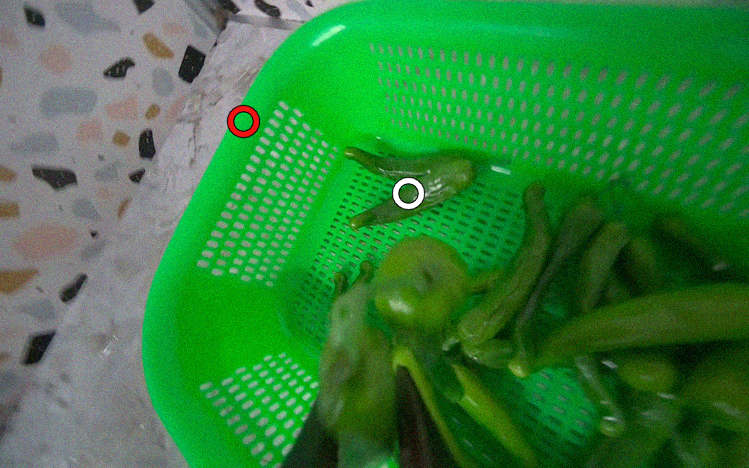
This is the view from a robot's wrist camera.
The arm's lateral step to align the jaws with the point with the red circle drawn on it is 9.0 cm left.
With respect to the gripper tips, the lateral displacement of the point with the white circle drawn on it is 2.9 cm right.
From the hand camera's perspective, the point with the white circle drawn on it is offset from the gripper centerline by 2.1 cm up.
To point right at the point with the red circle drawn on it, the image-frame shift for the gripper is up.
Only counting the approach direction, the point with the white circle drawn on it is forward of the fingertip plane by 13.5 cm.
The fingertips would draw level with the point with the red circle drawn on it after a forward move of 13.4 cm.
